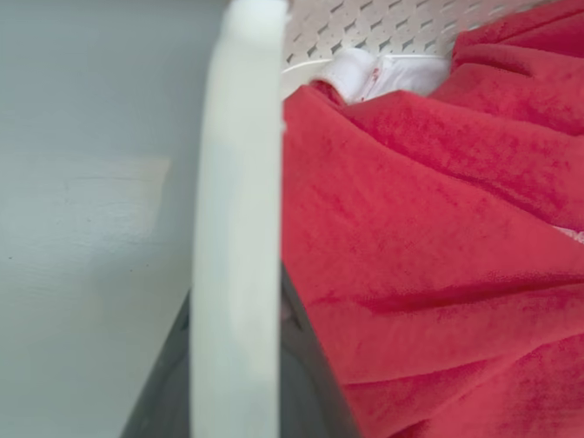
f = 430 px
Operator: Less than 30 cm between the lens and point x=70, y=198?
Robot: Yes
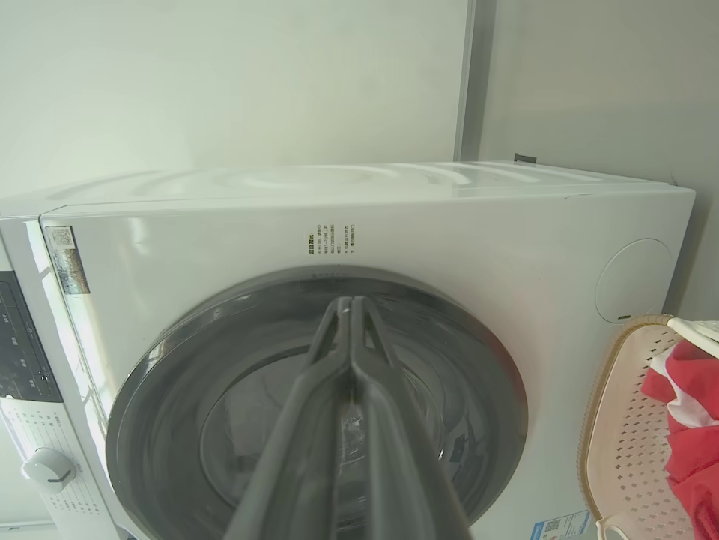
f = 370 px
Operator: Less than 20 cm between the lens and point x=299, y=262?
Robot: No
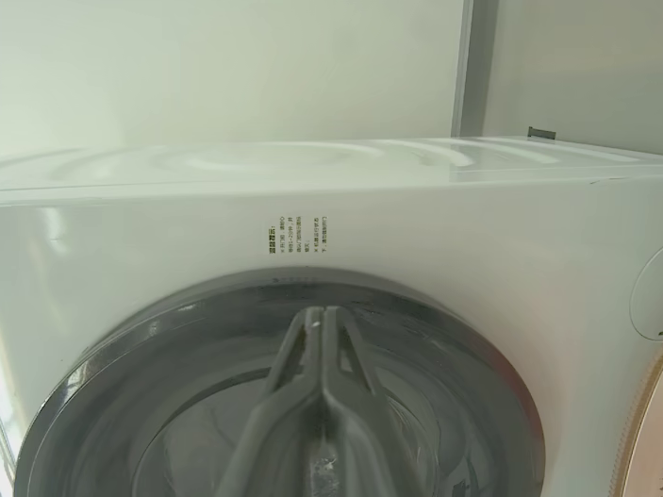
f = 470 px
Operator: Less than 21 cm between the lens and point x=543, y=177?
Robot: No
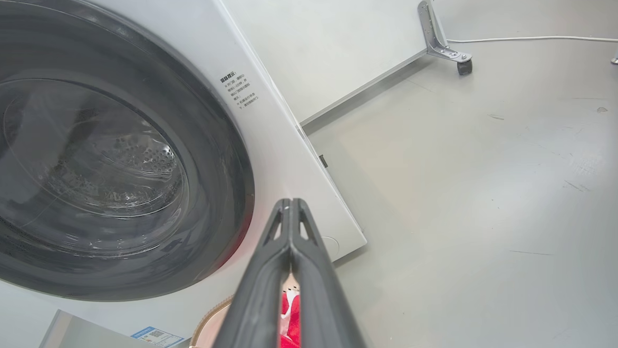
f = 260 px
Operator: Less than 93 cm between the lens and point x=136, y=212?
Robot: Yes
